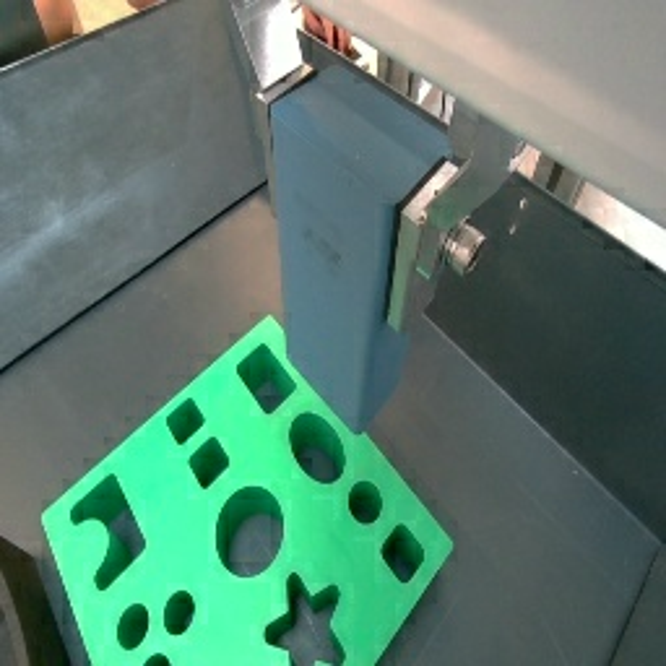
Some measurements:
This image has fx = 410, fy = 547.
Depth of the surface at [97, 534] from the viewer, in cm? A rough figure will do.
The depth is 31cm.
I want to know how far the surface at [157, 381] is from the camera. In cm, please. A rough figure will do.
Roughly 44cm.
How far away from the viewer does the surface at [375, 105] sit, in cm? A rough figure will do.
It's 13cm away.
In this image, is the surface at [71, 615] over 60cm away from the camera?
no
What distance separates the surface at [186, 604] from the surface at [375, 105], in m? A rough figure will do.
~0.30m
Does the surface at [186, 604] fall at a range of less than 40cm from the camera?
yes
